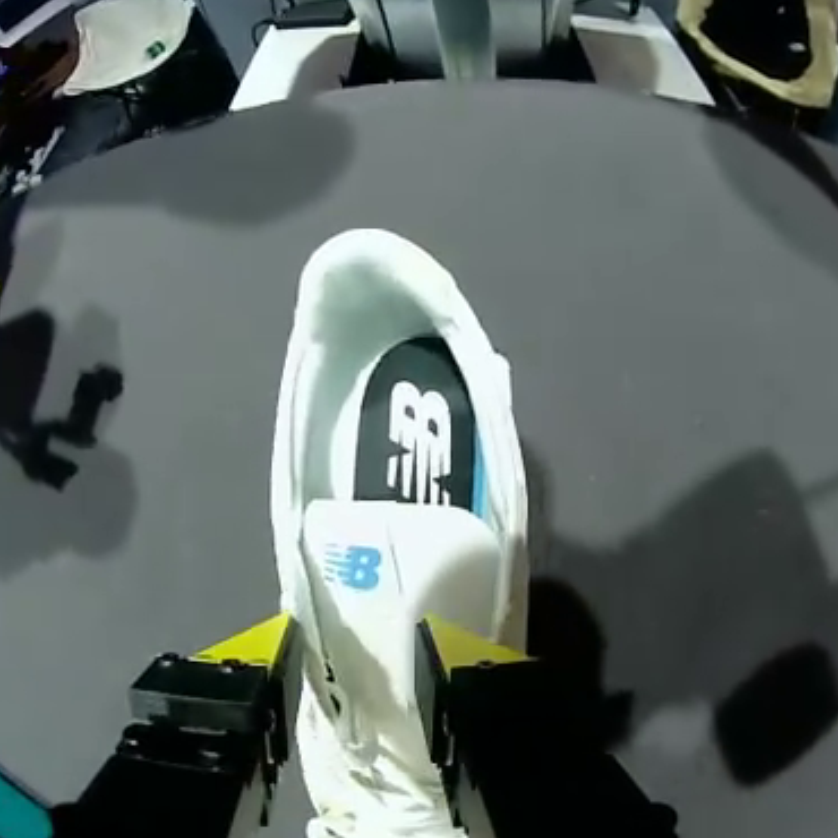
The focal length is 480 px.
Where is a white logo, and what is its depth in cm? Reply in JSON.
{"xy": [420, 413], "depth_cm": 19.7}
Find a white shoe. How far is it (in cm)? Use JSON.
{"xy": [445, 474], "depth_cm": 19.0}
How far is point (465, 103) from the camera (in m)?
0.286
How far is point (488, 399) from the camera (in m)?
0.144
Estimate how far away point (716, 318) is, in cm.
21.8
